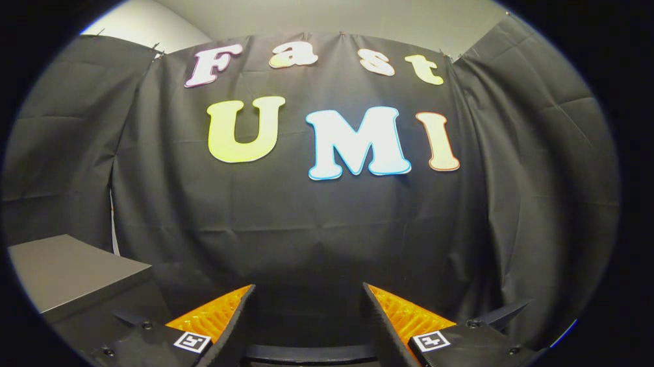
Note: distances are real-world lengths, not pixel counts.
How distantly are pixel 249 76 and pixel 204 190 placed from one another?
2.051 ft

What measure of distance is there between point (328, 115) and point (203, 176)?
1.762 feet

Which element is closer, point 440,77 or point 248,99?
point 248,99

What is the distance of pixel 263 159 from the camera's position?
742mm

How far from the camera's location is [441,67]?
0.94 metres

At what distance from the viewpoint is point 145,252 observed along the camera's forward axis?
0.60m

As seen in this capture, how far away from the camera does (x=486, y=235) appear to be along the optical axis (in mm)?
642

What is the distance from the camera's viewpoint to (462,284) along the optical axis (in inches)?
28.47

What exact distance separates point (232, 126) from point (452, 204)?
0.95 meters

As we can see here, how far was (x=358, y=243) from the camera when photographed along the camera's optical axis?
67.5cm

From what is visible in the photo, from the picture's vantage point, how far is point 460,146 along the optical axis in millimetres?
816

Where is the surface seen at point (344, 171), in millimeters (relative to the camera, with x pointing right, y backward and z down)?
(60, -723, -48)

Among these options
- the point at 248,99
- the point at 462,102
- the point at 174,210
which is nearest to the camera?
the point at 174,210

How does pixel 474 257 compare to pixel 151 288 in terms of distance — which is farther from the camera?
pixel 474 257

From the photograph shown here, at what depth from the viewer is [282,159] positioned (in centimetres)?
74.1

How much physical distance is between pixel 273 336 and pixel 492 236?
0.98m

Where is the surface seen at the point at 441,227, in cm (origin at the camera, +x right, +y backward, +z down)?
(45.6, -73.4, 18.4)

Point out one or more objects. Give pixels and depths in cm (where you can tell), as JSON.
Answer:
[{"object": "grey box", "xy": [68, 272]}, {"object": "black cloth wall", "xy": [295, 224], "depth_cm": 68.8}]
